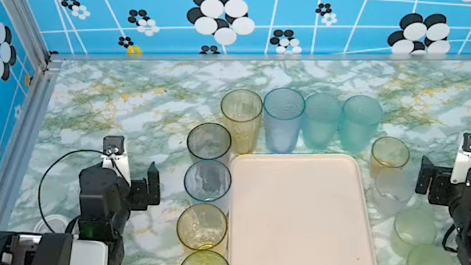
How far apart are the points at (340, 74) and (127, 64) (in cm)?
52.9
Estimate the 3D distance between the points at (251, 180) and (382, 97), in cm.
38.5
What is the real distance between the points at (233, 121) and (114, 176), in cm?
26.9
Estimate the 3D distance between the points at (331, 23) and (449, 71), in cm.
31.1
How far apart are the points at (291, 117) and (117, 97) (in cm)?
44.1
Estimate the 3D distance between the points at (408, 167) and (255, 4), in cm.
50.8
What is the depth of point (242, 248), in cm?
91.0
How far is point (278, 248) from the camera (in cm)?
90.8
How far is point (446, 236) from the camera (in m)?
0.846
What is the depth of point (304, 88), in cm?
116.8
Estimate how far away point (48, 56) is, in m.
1.258
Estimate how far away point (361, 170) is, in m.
1.012
